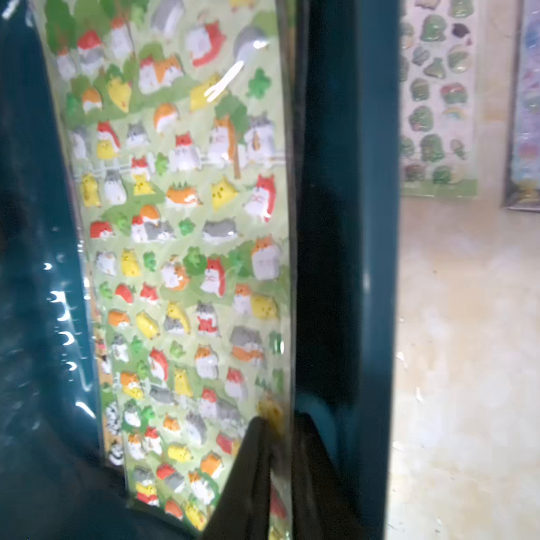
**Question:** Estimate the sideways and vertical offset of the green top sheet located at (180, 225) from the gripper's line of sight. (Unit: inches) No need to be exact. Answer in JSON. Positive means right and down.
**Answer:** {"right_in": -1, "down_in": -2}

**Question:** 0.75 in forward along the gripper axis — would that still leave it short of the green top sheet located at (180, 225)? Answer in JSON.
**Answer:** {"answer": true}

